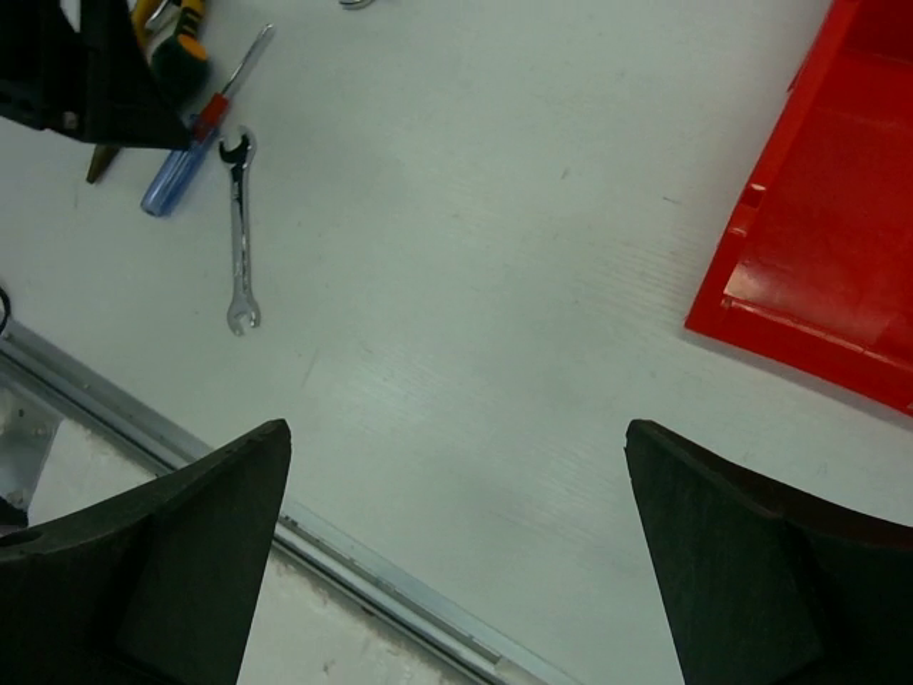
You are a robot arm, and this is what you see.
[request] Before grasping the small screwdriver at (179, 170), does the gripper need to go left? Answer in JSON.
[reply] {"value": true}
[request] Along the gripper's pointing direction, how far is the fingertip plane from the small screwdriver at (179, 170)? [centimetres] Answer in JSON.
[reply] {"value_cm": 28.7}
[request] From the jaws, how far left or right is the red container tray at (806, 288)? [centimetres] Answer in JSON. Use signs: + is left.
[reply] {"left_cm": -18.0}
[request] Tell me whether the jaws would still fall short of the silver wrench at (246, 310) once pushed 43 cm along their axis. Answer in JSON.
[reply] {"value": false}
